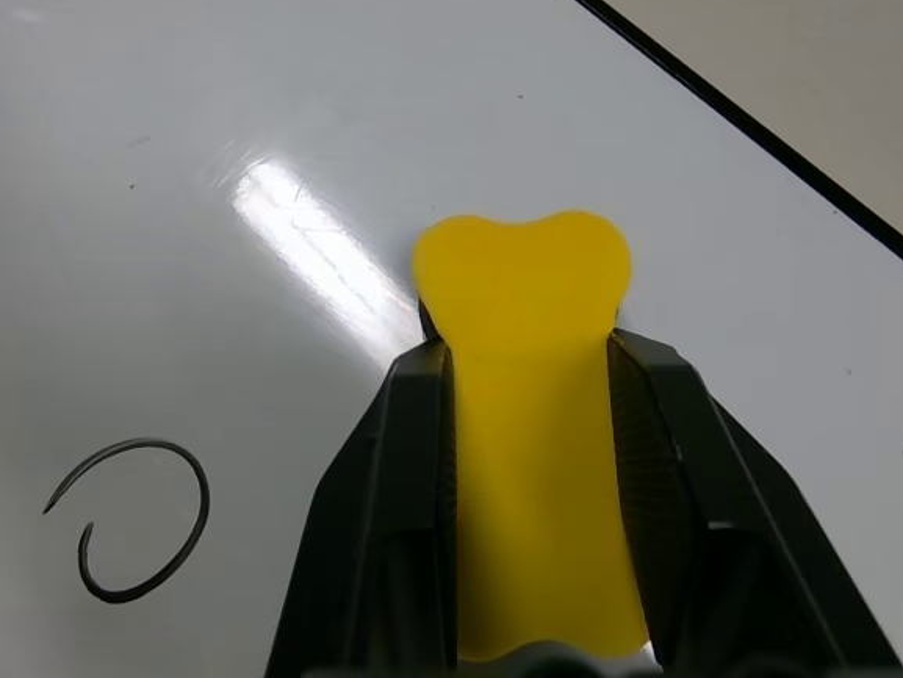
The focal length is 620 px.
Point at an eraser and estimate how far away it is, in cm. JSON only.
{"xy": [523, 395], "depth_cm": 9.2}
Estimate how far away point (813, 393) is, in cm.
11.8
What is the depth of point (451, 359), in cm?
9.2
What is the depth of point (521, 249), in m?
0.101
